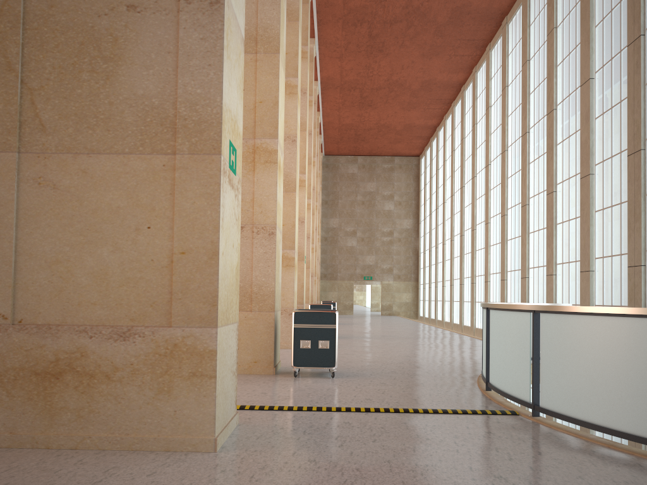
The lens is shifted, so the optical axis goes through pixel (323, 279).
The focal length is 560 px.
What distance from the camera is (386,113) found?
154 ft

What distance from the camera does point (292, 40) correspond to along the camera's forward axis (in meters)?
20.1

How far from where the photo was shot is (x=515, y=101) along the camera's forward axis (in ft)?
95.1

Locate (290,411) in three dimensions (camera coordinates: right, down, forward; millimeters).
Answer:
(-531, 2120, 8956)

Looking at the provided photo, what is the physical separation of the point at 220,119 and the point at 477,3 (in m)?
27.4

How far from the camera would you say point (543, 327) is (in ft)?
28.1

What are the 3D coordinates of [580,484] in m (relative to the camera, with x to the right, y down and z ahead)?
(2.58, 2.06, 5.62)

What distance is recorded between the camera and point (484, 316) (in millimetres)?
11812

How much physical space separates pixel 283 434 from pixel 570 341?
4229 mm

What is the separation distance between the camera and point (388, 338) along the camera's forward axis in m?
25.9

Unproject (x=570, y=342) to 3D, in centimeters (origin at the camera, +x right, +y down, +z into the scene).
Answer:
(349, 90, 792)

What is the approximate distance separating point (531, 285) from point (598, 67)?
33.1 feet

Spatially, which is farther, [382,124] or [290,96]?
[382,124]

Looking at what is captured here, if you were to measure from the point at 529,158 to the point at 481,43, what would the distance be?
11.0 metres

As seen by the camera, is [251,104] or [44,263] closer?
[44,263]

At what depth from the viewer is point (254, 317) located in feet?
43.3

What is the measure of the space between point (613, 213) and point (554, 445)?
14.1m

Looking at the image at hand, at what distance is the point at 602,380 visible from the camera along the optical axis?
7.33m

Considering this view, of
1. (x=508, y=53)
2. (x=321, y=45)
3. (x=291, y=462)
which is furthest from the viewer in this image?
(x=321, y=45)

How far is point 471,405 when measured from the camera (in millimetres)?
9742

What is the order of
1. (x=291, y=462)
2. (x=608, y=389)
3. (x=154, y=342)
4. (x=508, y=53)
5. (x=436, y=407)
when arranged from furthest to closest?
1. (x=508, y=53)
2. (x=436, y=407)
3. (x=608, y=389)
4. (x=154, y=342)
5. (x=291, y=462)

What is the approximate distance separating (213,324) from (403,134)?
161 ft

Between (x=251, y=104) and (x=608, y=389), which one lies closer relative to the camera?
(x=608, y=389)
